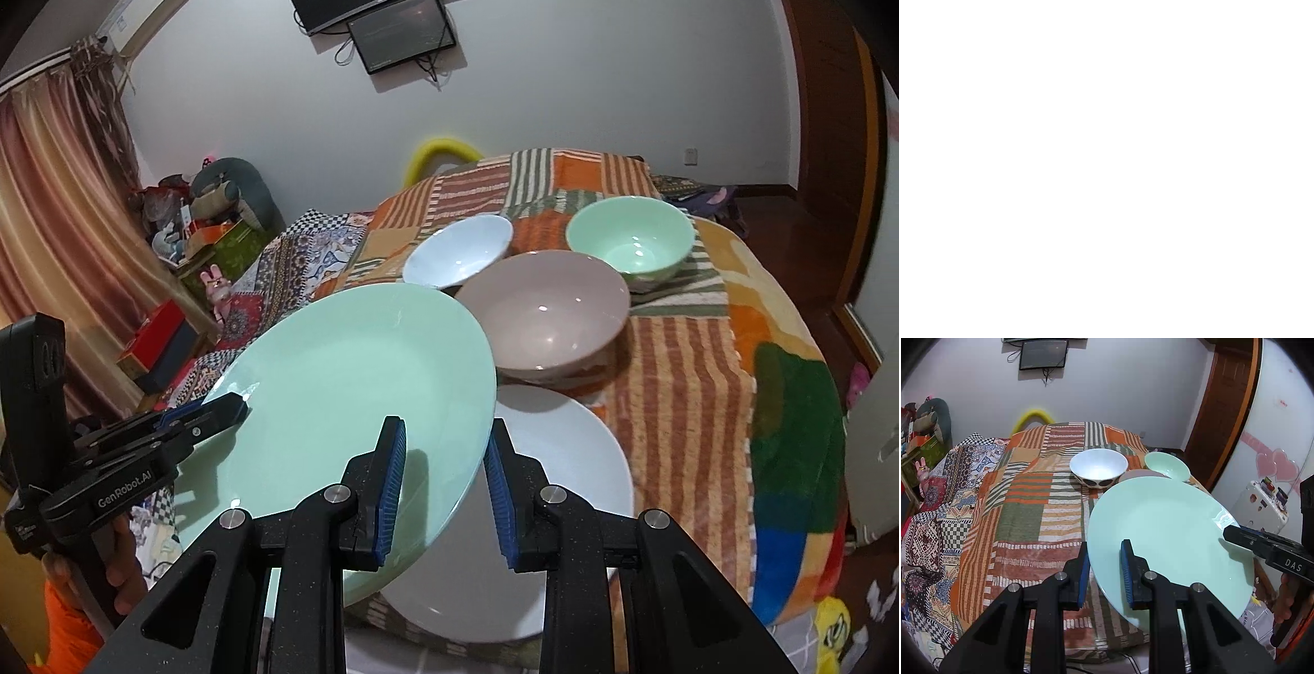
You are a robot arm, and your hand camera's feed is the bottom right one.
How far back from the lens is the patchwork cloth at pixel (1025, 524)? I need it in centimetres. 29.2
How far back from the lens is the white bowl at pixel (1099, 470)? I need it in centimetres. 43.0
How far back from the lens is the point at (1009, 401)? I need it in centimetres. 98.4
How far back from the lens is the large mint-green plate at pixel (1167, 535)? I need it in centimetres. 14.7
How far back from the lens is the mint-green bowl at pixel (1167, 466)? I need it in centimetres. 47.3
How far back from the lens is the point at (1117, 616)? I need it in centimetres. 19.2
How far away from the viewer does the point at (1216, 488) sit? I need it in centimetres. 126.3
